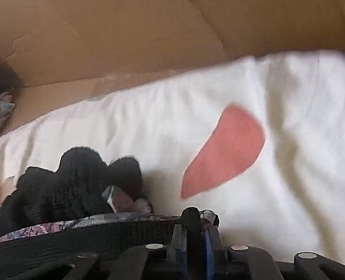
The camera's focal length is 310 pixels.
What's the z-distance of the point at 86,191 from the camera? Roughly 184mm
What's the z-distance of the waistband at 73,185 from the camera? Roughly 190mm
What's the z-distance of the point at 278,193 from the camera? Roughly 177mm
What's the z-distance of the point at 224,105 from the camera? Roughly 246mm
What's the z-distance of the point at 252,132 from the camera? Roughly 213mm
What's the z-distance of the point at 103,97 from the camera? Roughly 369mm
